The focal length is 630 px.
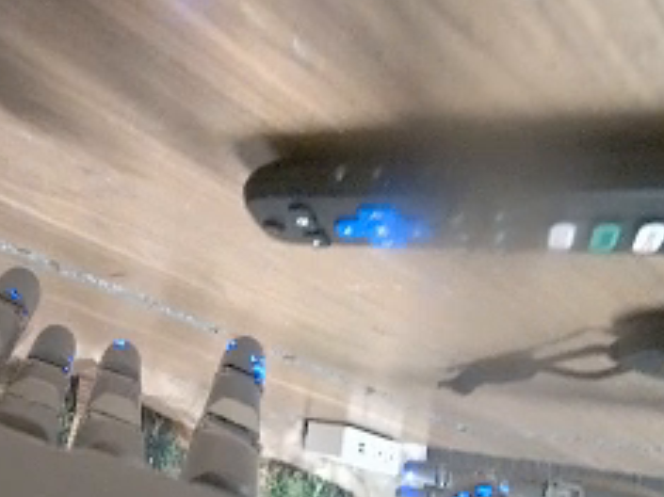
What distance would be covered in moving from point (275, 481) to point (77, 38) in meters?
0.79

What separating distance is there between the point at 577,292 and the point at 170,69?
0.20 meters

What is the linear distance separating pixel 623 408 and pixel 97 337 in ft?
1.43

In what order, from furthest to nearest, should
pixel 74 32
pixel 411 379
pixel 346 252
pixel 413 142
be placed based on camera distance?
pixel 411 379, pixel 346 252, pixel 413 142, pixel 74 32

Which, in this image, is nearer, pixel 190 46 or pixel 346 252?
pixel 190 46

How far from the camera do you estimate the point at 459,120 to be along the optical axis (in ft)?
0.60

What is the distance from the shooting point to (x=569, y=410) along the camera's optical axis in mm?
541

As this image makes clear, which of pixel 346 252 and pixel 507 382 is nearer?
pixel 346 252

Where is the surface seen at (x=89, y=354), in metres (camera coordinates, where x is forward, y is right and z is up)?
(0.656, -0.269, -0.108)

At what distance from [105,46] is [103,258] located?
7.76 inches

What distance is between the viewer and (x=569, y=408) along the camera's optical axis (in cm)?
53.0

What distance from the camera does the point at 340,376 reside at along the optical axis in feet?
1.86

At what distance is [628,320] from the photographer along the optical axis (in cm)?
31.9

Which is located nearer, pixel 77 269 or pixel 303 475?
pixel 77 269

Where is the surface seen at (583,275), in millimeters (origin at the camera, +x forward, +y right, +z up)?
(276, 91, -11)

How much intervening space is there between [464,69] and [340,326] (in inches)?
10.24

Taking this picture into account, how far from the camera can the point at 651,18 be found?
0.480ft

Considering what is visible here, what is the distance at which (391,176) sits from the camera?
0.614ft

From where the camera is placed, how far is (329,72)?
16.8 centimetres

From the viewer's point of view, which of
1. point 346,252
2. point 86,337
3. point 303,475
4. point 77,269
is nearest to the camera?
point 346,252

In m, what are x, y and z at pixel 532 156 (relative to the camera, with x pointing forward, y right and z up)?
(0.193, 0.051, 0.022)

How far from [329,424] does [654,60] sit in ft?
2.63

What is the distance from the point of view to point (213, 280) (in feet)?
1.16
